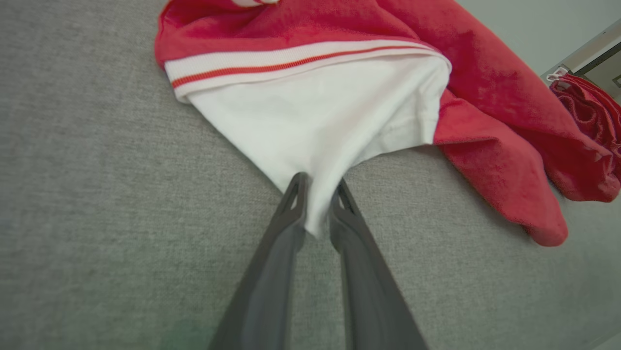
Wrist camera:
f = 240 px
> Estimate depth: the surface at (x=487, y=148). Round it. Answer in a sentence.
The surface at (x=487, y=148) lies at roughly 14 cm from the camera.
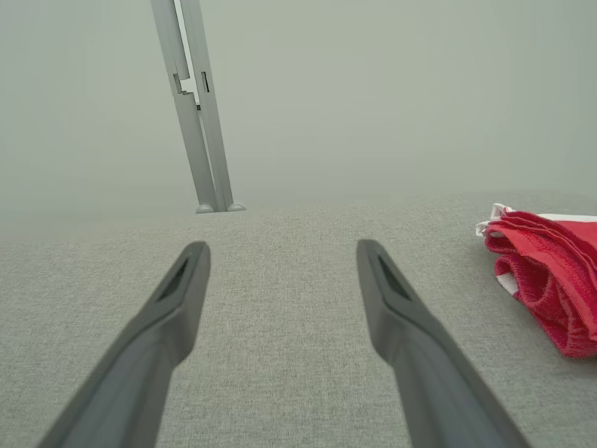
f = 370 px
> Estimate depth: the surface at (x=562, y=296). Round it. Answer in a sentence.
The surface at (x=562, y=296) lies at roughly 24 cm from the camera.
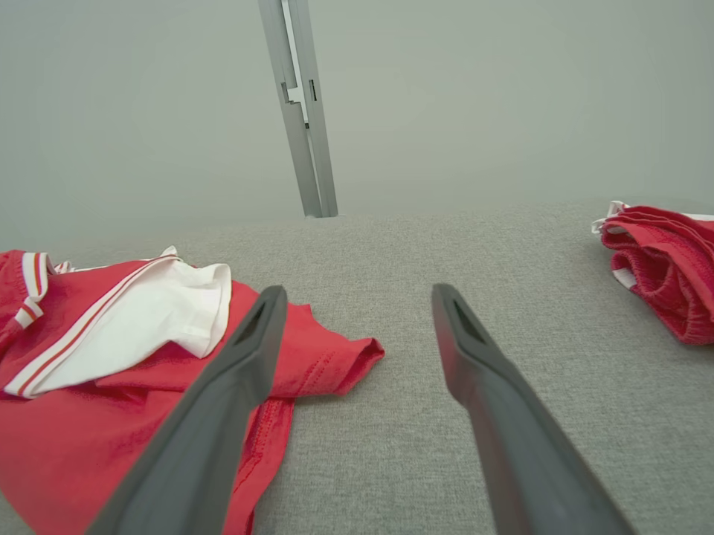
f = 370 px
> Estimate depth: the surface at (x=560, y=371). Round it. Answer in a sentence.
The surface at (x=560, y=371) lies at roughly 22 cm from the camera.
